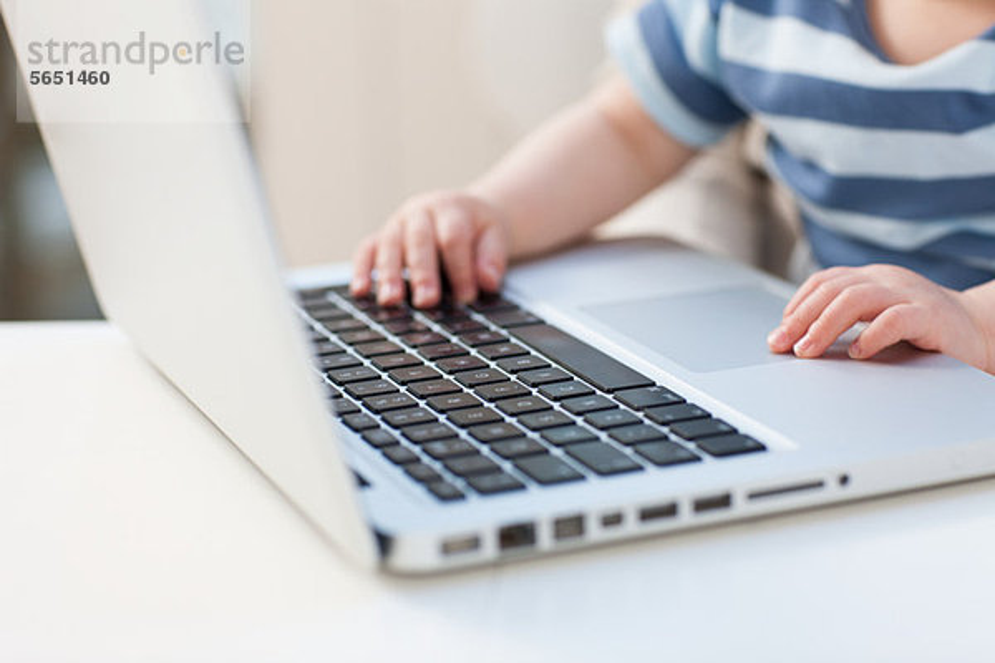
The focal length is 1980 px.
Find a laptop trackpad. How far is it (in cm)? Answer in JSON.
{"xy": [700, 327], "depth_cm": 82.4}
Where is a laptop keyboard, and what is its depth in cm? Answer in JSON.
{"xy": [498, 396], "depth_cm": 73.1}
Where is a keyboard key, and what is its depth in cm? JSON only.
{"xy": [581, 358], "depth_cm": 77.7}
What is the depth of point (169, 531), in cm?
66.8
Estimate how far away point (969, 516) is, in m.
0.674
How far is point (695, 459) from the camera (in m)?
0.668
